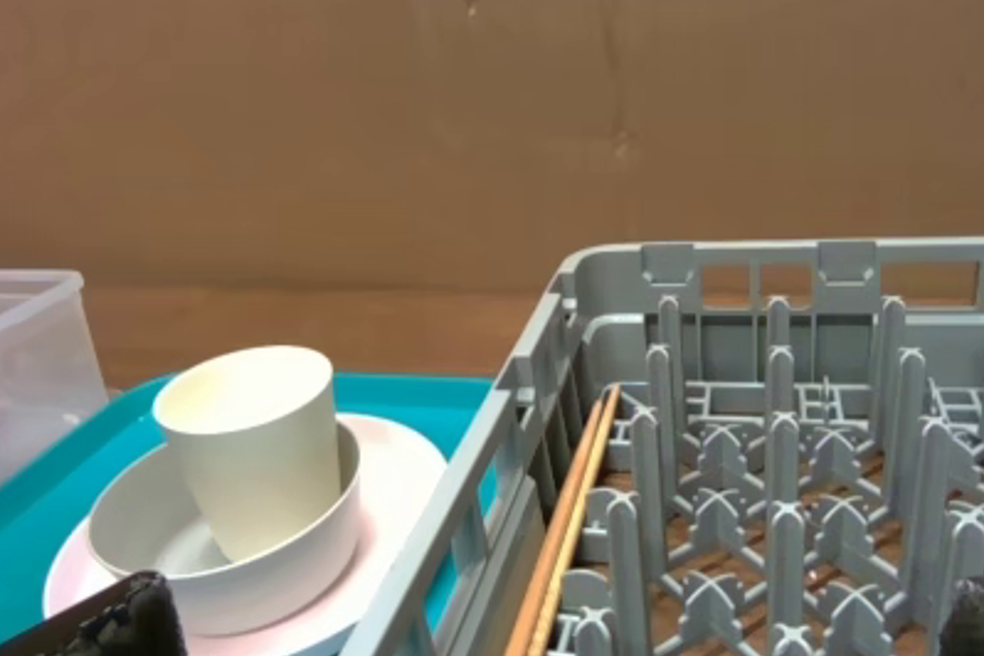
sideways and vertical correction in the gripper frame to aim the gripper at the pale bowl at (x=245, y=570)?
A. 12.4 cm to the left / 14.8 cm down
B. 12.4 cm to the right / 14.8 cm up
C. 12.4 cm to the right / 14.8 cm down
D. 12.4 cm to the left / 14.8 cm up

A. 12.4 cm to the left / 14.8 cm down

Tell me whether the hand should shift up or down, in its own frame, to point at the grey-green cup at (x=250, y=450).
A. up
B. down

B. down

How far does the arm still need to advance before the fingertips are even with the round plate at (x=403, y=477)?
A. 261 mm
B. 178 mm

A. 261 mm

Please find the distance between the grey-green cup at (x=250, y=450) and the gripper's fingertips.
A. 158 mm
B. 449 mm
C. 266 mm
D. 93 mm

C. 266 mm

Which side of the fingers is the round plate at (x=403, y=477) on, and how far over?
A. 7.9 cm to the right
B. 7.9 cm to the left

B. 7.9 cm to the left

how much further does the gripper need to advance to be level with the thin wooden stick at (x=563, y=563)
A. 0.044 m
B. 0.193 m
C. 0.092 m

B. 0.193 m

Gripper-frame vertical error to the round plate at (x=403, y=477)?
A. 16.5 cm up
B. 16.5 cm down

B. 16.5 cm down

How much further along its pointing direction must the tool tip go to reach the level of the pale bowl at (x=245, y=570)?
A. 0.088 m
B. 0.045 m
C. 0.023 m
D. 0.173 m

D. 0.173 m

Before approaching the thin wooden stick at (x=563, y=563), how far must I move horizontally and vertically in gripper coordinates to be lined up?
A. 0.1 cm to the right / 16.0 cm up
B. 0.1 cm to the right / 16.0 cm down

B. 0.1 cm to the right / 16.0 cm down

